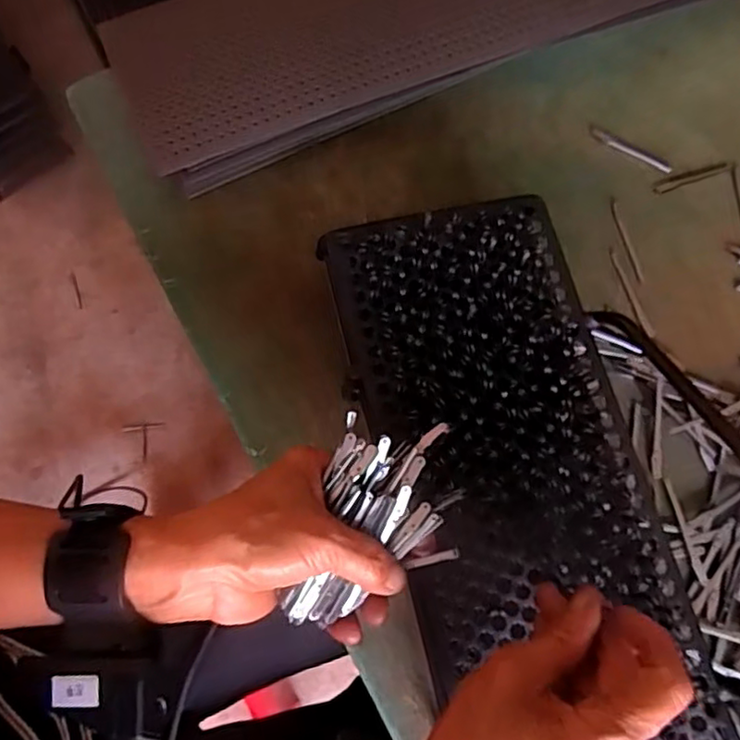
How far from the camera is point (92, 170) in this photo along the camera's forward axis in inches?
41.55

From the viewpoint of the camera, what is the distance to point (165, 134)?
453mm

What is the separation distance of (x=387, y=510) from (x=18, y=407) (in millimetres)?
882

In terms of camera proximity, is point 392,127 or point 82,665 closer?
point 82,665

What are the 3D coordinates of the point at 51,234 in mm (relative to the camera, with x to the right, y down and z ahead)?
(-538, -229, 1049)

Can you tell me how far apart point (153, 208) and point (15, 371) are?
67.7cm

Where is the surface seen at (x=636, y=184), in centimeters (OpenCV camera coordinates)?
(20.9, -14.7, 51.6)

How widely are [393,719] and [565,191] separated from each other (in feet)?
1.293

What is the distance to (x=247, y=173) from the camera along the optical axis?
0.480m

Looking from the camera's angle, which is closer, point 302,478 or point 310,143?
point 302,478

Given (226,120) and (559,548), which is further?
(226,120)

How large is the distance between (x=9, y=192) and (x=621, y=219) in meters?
0.968

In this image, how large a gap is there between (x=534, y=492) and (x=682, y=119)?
36.5 centimetres

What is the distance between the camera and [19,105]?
0.908 m

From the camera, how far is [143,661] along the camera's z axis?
269 millimetres

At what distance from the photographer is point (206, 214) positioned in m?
0.468

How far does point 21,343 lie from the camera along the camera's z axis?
3.350 feet

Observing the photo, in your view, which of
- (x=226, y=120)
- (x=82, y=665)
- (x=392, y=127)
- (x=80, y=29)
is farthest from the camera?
(x=80, y=29)

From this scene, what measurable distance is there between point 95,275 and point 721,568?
3.160ft

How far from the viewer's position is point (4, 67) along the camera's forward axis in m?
0.901

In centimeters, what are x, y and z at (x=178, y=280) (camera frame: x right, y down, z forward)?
(-13.8, -6.5, 45.3)

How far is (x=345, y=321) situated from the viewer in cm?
39.1

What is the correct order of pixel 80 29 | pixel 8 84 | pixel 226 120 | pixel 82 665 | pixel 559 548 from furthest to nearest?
pixel 80 29
pixel 8 84
pixel 226 120
pixel 559 548
pixel 82 665
